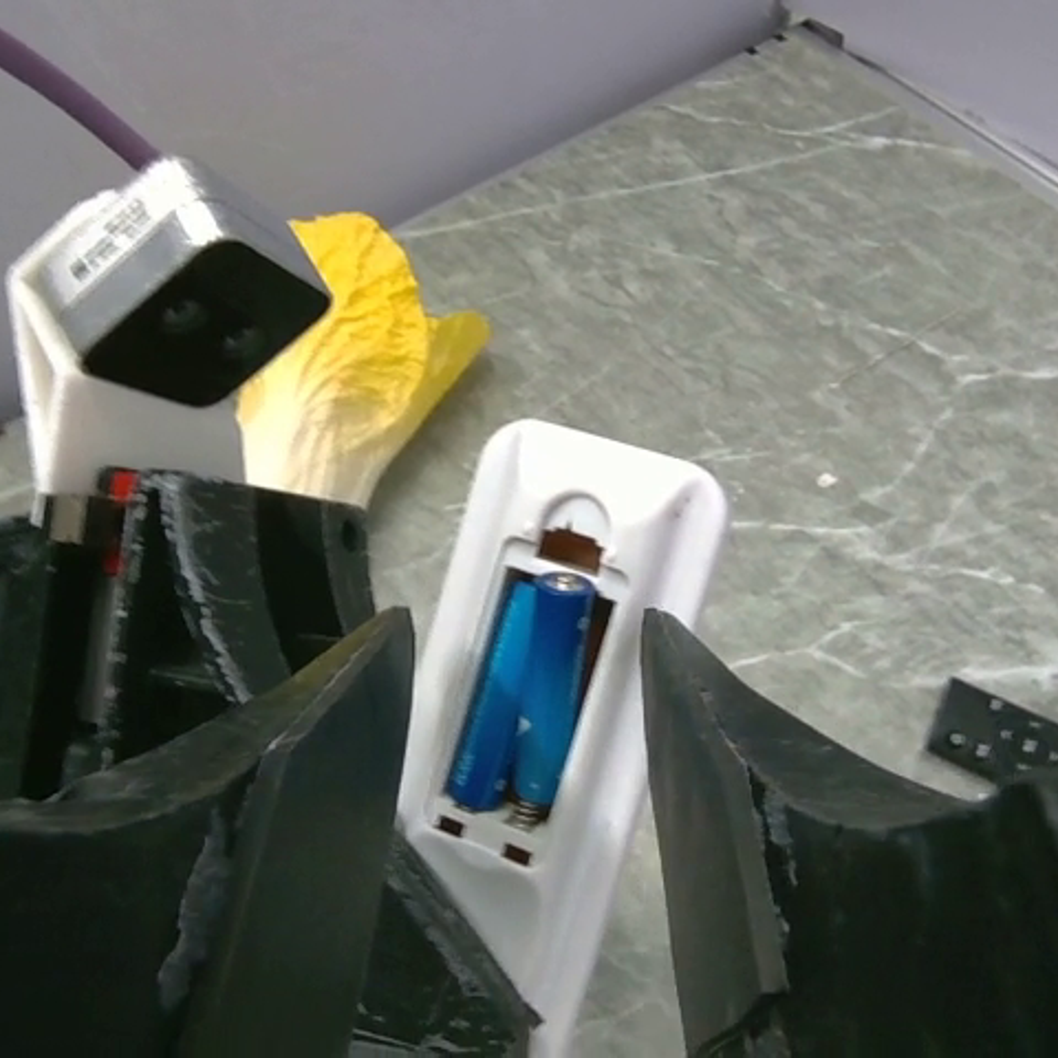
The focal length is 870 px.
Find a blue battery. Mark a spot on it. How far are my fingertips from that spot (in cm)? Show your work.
Where the fingertips would meet: pixel (522, 632), depth ≈ 14.9 cm
Blue battery: pixel (549, 699), depth ≈ 15.4 cm
Ahead = object depth - fingertip depth = 15.4 - 14.9 = 0.5 cm
Right of the fingertips ≈ 0.5 cm
Down from the fingertips ≈ 1.3 cm
Total distance = √(ahead² + right² + down²) = √(0.5² + 0.5² + 1.3²) = 1.5 cm
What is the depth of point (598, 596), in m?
0.155
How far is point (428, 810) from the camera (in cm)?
16.1
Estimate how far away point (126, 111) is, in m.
0.485
